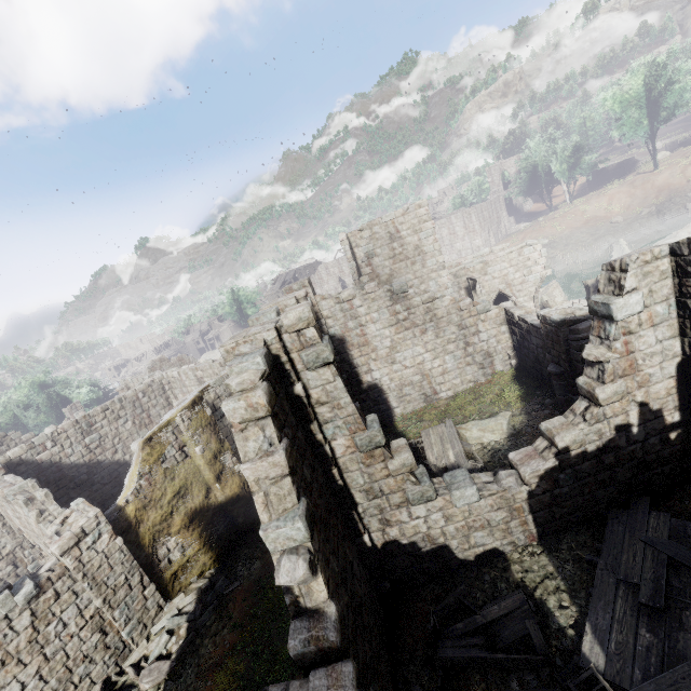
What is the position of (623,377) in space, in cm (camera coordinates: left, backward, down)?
(-653, -811, 75)

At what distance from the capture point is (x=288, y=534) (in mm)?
5516

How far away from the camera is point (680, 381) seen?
8.20m

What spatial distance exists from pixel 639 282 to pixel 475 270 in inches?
580

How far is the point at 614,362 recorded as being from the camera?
800cm

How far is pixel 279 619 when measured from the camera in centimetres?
1046

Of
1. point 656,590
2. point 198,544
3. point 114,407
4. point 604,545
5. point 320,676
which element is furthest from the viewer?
point 114,407

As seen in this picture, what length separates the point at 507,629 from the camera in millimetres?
7535

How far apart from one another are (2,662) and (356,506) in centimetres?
992

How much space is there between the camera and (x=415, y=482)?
8.66 m

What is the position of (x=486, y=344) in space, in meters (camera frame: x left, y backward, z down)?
(-7.13, -17.48, -0.03)

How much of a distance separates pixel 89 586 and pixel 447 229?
158ft

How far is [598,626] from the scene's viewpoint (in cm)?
690

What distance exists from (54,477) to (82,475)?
118cm

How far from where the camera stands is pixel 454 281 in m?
22.1

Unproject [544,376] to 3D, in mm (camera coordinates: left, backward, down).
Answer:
(-8806, -15273, 1360)

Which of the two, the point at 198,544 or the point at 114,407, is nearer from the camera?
the point at 198,544

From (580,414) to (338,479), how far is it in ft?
20.5

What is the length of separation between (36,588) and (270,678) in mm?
6863

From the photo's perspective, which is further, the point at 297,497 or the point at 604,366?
the point at 604,366

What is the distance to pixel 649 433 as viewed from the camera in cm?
852

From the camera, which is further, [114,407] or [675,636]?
[114,407]

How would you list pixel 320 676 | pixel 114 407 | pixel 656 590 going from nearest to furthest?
pixel 320 676
pixel 656 590
pixel 114 407
